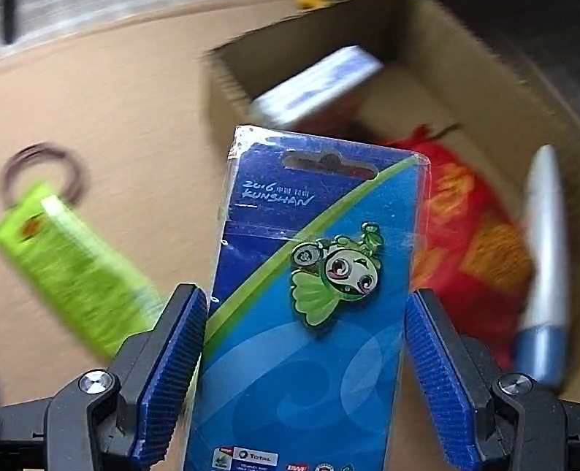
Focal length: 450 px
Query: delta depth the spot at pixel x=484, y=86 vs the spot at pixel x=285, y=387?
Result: The gap is 15.8 cm.
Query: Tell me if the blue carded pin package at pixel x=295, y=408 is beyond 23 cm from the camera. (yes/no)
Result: no
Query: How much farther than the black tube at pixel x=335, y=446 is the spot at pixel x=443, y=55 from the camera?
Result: I can't spot any black tube.
